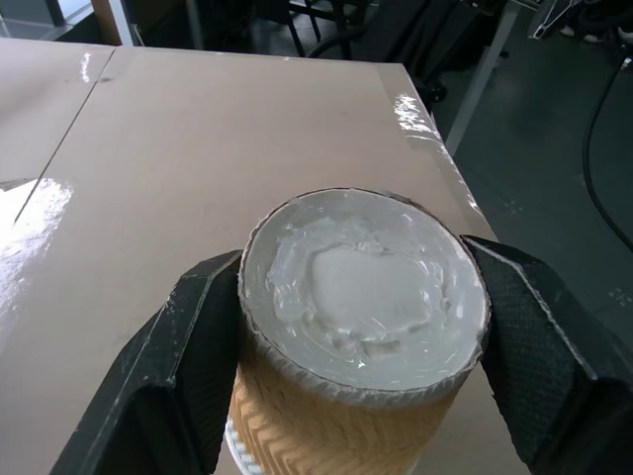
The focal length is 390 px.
### Can you tell if the point at (337,306) is closer to the camera than the point at (93,263)?
yes

### At what distance from the camera does the point at (78,214) appear? Roughly is fine.
12 inches

### Could you estimate how far the point at (263,446) is from the camera? Roughly is fine.
4 inches

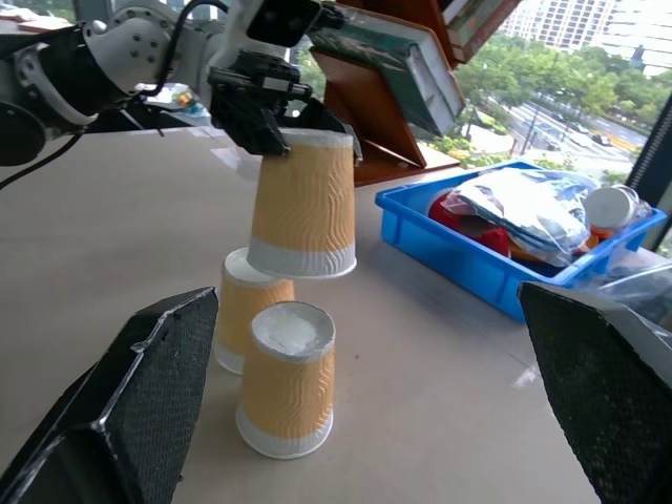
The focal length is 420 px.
### Can you tell if the point at (414,82) is closer to the camera than the point at (307,164)?
no

### At what distance from the camera does the point at (621,324) appear? Roughly is fine.
3 inches

### Could you estimate how far the point at (269,475) is from the camera? Roughly is fine.
10 inches

